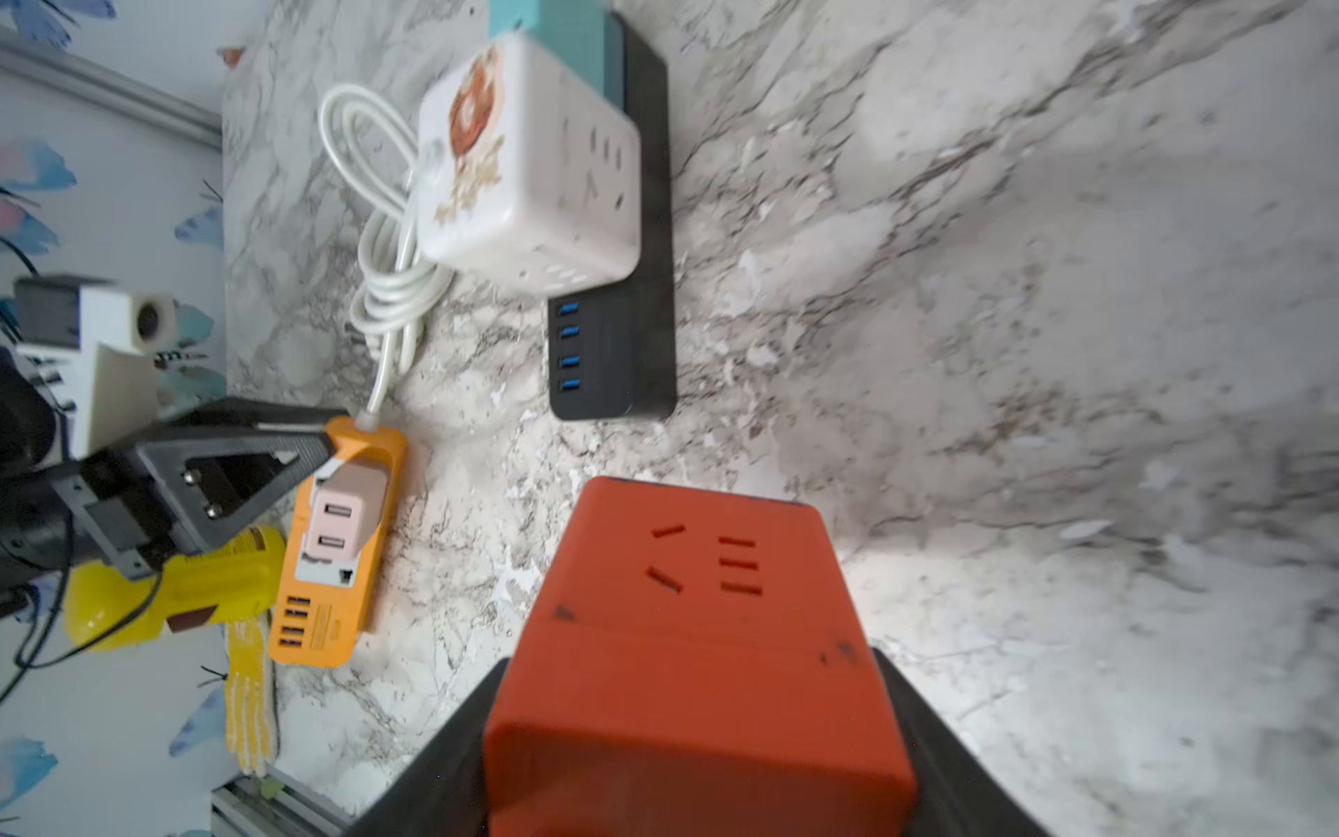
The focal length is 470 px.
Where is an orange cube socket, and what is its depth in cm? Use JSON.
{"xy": [694, 710], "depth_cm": 6.6}
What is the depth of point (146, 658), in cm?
50.1
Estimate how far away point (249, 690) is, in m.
0.462
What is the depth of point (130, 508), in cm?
23.8
